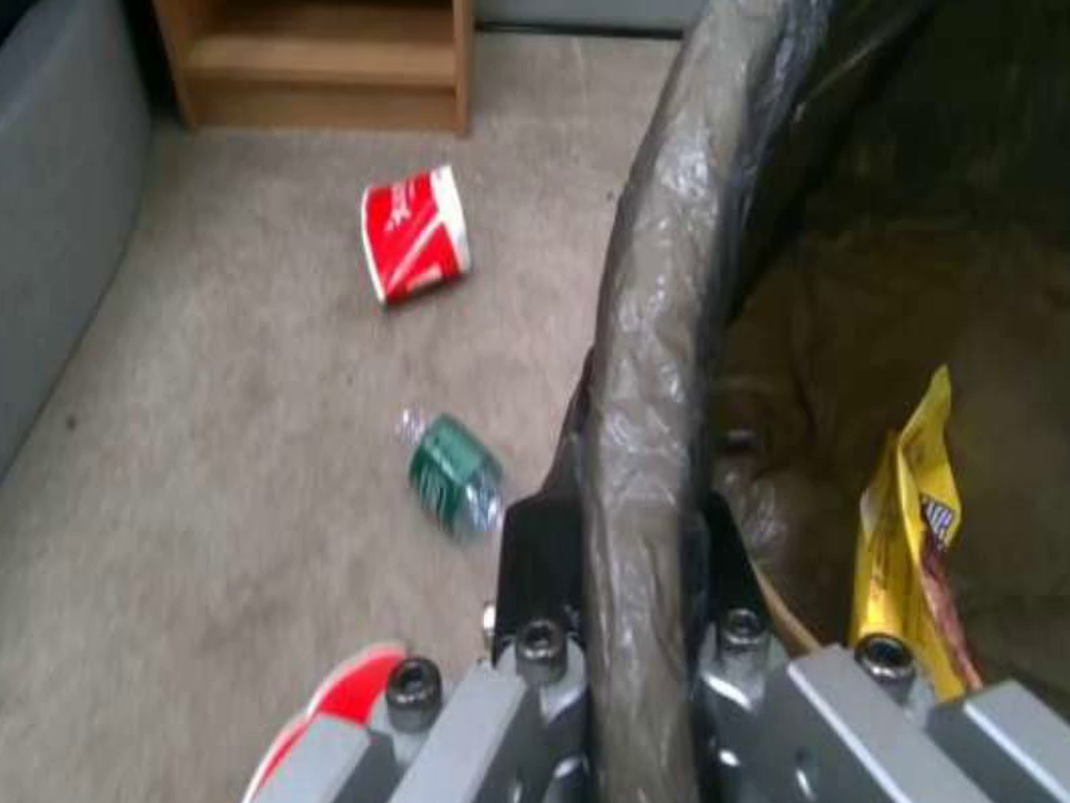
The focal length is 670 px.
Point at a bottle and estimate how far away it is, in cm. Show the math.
Location: (453, 472)
Opposite edges: (413, 489), (490, 450)
Span in pixels = √((490 - 413)² + (489 - 450)²) = 86 px
Physical span ≈ 6.9 cm
Depth = focal length × physical span / span in pixels = 670 × 6.9 / 86 = 53.8 cm
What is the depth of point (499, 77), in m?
1.047
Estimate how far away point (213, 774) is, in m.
0.450
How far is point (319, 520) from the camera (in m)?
0.575
